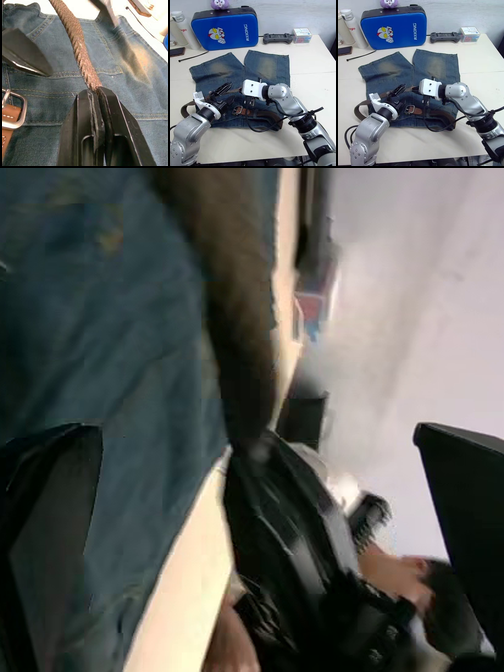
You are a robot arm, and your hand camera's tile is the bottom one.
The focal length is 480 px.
depth reading for the point at x=493, y=473 (millimeters) ... 79
distance camera to the point at x=381, y=666 (millimeters) ... 147
range the point at x=493, y=473 to the point at x=102, y=318 (millimeters) ... 144
camera-to-point at x=353, y=623 distance (millimeters) ... 153
the point at x=102, y=356 distance from lens (millimeters) ... 182
nearest pick (the point at x=451, y=303, the point at x=486, y=544) ... point at x=486, y=544
